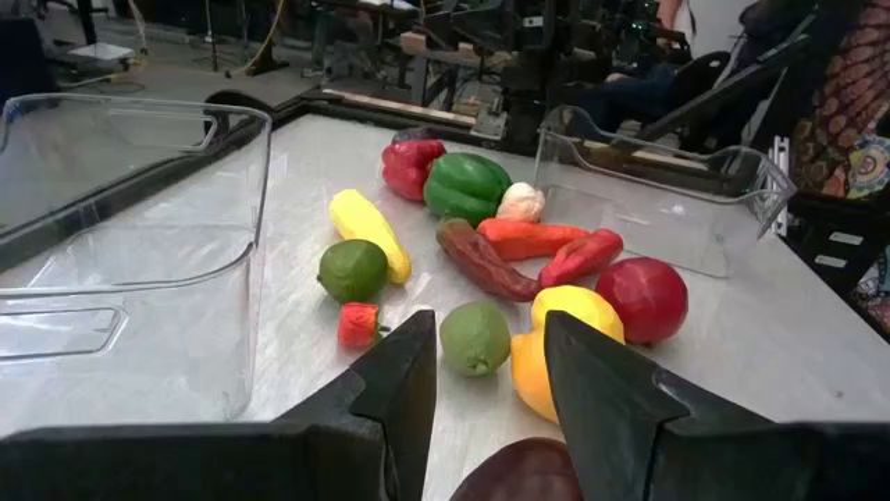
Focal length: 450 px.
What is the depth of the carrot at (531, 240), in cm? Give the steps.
True size ≈ 3.3 cm
Edge pixels: (530, 256), (534, 223)
Apparent size = sqrt((534 - 530)^2 + (256 - 223)^2) = 33 px
Distance from the camera = focal length * true size / apparent size = 450 * 3.3 / 33 = 45.0 cm
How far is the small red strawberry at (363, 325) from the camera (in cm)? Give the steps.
True size ≈ 2.7 cm
Edge pixels: (338, 325), (378, 325)
Apparent size = 378 - 338 = 40 px
Distance from the camera = focal length * true size / apparent size = 450 * 2.7 / 40 = 30.4 cm
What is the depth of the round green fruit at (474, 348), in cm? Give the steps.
True size ≈ 4.9 cm
Edge pixels: (474, 302), (474, 375)
Apparent size = 375 - 302 = 73 px
Distance from the camera = focal length * true size / apparent size = 450 * 4.9 / 73 = 30.2 cm
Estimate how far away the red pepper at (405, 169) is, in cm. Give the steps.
True size ≈ 6.0 cm
Edge pixels: (396, 190), (418, 141)
Apparent size = sqrt((418 - 396)^2 + (190 - 141)^2) = 54 px
Distance from the camera = focal length * true size / apparent size = 450 * 6.0 / 54 = 50.0 cm
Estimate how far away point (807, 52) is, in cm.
64.4
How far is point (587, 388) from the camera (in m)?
0.080
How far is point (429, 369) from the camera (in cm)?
8.8
